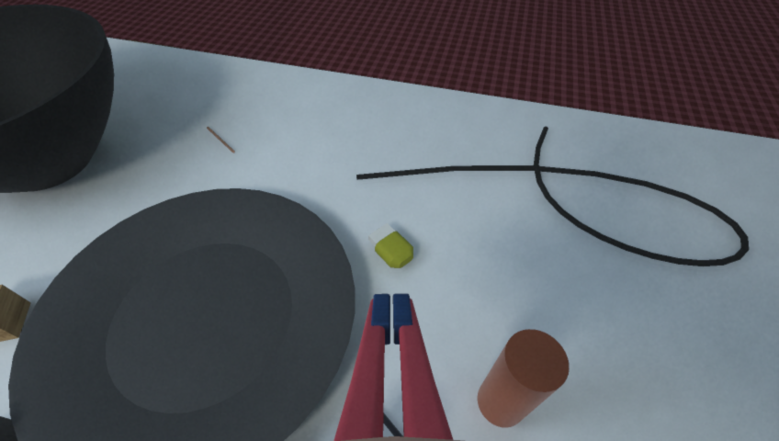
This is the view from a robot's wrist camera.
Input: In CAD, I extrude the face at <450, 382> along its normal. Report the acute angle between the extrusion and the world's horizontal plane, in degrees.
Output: About 90 degrees.
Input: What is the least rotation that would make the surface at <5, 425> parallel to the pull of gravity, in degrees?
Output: About 0 degrees.
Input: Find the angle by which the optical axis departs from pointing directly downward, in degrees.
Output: About 38 degrees.
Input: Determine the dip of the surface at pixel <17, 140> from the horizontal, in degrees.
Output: About 74 degrees.
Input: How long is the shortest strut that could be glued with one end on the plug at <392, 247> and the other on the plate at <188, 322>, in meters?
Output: About 0.027 m.
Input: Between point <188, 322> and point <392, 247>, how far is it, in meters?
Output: About 0.174 m.
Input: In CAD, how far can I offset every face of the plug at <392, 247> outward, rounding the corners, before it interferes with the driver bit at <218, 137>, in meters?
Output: About 0.195 m.
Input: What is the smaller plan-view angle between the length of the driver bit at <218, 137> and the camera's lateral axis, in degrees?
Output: About 46 degrees.
